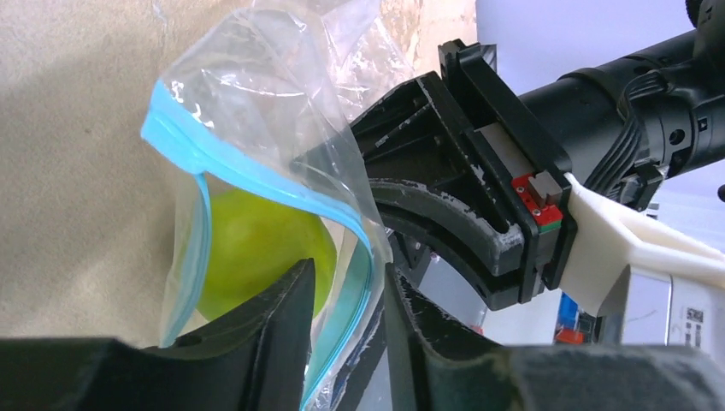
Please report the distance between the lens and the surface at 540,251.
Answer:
12.0 cm, roughly.
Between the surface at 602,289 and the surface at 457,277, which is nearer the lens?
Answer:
The nearer one is the surface at 602,289.
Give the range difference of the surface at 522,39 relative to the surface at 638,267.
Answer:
47.1 cm more distance.
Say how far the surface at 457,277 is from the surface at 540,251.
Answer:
My estimate is 51.8 cm.
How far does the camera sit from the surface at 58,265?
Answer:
13.8 cm or so.
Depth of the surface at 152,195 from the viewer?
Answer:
Somewhere near 16.5 cm.
